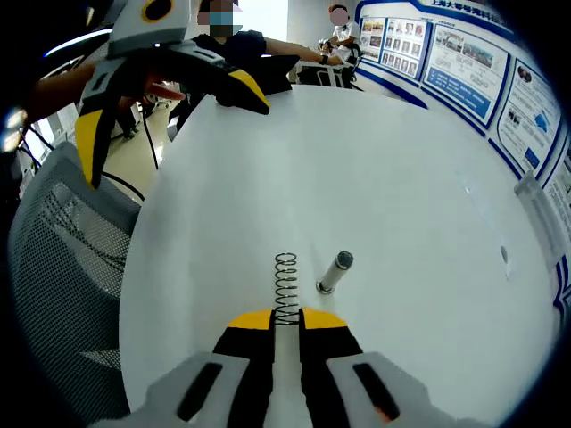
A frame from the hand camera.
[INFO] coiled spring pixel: 285,285
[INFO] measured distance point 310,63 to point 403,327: 84.1 inches.
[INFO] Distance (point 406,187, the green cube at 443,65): Can't see any green cube.
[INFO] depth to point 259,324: 3.4 inches.
